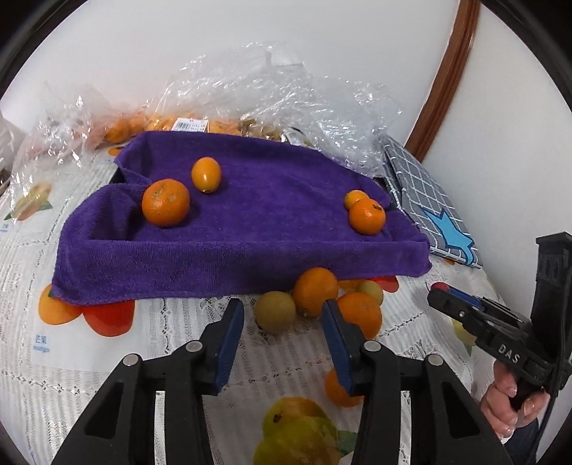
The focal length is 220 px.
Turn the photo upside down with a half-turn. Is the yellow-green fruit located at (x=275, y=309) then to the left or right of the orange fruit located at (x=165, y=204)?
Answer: left
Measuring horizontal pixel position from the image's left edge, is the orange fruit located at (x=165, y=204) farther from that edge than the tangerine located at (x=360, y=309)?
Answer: no
